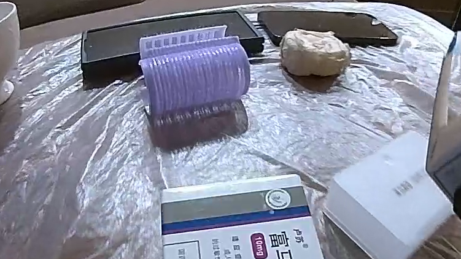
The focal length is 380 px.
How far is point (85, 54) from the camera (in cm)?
26.7
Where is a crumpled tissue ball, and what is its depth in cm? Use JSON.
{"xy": [312, 53], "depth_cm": 27.0}
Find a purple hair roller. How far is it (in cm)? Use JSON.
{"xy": [196, 75], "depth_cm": 22.0}
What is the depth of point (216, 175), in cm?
20.8
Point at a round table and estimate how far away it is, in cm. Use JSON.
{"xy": [7, 213], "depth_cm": 17.8}
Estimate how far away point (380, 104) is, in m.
0.270
